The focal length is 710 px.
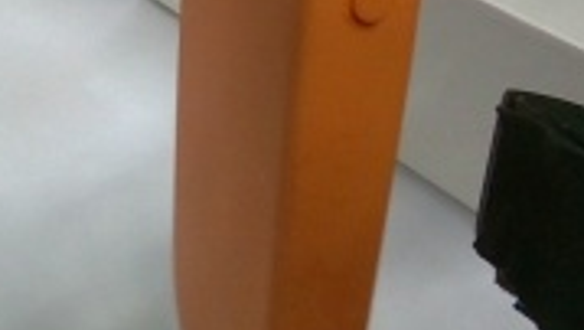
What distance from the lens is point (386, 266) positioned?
0.965 feet

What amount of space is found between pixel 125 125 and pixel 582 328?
259mm

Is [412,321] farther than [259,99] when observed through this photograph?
Yes

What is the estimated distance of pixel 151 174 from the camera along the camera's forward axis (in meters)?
0.304

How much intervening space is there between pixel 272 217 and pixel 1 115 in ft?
0.874

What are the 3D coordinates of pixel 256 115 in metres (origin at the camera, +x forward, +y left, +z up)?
(0.088, 0.005, 0.006)

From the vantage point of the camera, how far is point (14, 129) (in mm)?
307

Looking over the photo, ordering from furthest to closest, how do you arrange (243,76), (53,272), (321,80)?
(53,272) → (243,76) → (321,80)

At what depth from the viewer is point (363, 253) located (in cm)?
8.4

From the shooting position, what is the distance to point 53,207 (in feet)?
0.918

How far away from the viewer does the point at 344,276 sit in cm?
8.5

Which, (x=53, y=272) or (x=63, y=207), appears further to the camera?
(x=63, y=207)

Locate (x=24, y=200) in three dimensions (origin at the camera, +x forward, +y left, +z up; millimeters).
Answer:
(278, 109, -15)

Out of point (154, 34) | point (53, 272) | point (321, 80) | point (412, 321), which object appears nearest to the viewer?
point (321, 80)

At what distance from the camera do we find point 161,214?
0.948 ft

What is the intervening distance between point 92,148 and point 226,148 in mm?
218

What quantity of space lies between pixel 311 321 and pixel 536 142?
1.39 inches

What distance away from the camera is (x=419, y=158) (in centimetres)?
32.5

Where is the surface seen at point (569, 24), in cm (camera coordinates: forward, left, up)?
(34.0, -12.0, 6.3)

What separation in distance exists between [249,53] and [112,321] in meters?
0.183

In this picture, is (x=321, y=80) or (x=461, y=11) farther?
(x=461, y=11)

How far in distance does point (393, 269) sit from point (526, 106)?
0.202 metres

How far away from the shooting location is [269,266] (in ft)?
0.273
